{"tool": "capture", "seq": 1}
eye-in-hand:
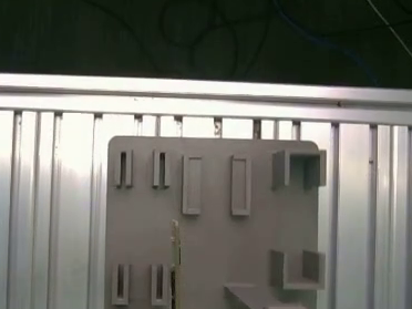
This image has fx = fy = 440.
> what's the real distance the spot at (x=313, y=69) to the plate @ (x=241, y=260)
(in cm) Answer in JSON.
{"answer_cm": 105}
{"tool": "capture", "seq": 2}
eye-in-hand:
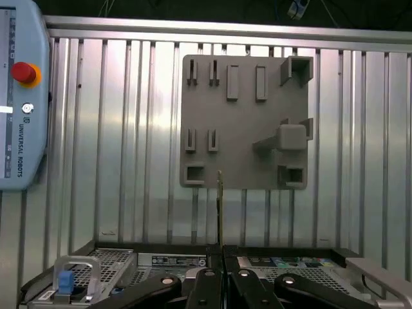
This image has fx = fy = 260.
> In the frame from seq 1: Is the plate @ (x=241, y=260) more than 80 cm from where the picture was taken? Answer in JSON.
{"answer": false}
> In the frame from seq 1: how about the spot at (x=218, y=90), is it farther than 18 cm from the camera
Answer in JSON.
{"answer": true}
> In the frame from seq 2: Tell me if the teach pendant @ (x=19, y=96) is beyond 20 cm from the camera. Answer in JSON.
{"answer": true}
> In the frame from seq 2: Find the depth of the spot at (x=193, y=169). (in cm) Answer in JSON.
{"answer_cm": 39}
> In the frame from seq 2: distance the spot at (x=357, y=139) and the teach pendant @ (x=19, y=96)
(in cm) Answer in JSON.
{"answer_cm": 54}
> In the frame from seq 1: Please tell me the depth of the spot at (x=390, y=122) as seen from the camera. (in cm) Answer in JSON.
{"answer_cm": 48}
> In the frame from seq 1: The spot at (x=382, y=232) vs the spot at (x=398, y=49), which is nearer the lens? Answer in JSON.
{"answer": "spot at (x=382, y=232)"}
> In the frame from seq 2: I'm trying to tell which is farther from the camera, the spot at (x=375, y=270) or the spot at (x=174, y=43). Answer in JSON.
{"answer": "spot at (x=174, y=43)"}
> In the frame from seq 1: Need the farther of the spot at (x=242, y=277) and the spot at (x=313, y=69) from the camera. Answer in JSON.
{"answer": "spot at (x=313, y=69)"}
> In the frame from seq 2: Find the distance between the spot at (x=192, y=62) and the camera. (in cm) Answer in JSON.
{"answer_cm": 40}
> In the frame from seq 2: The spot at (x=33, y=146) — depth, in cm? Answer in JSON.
{"answer_cm": 38}
